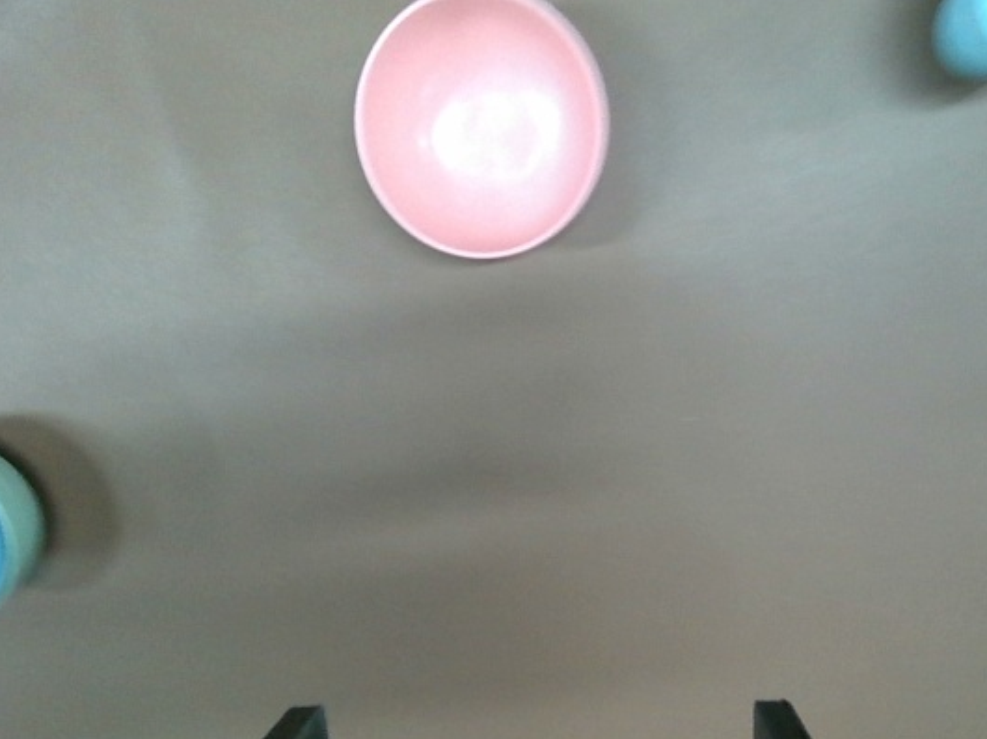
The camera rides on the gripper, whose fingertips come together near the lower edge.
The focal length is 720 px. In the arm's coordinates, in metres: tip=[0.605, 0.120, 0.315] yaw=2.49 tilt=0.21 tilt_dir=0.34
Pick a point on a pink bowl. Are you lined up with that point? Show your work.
Pink bowl: pixel (483, 105)
Going straight down, the gripper lands at: (627, 396)
Gap right in the image ≈ -0.085 m
Gap up in the image ≈ 0.177 m
Image right, in the arm's axes = (cos(yaw), sin(yaw)) = (cos(2.49), sin(2.49)) = (-0.795, 0.606)
Image up, in the arm's axes = (-sin(yaw), cos(yaw)) = (-0.606, -0.795)
Move = gap right × image right + gap up × image up = -0.085 × (-0.795, 0.606) + 0.177 × (-0.606, -0.795) = (-0.040, -0.192) m
Goal = tip + move = (0.605, 0.120) + (-0.040, -0.192) = (0.565, -0.072) m
Distance to move = √((-0.040)² + (-0.192)²) = 0.196 m
Lined up (within 0.02 m)? 0.196 ≥ 0.02, so no
